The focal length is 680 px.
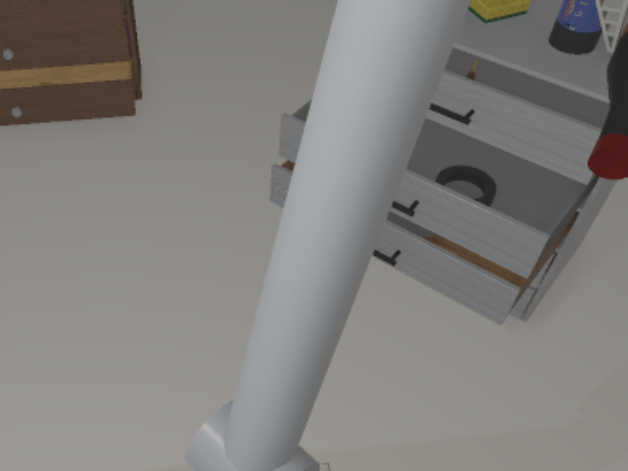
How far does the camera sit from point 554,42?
4.185ft

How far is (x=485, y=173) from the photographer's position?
133.3cm

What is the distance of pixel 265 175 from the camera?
183.1 centimetres

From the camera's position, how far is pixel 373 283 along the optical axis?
1.601 meters

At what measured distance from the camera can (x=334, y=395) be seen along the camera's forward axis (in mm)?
1383

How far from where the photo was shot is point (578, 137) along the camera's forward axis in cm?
116.2

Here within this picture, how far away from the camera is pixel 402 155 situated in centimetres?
26.7
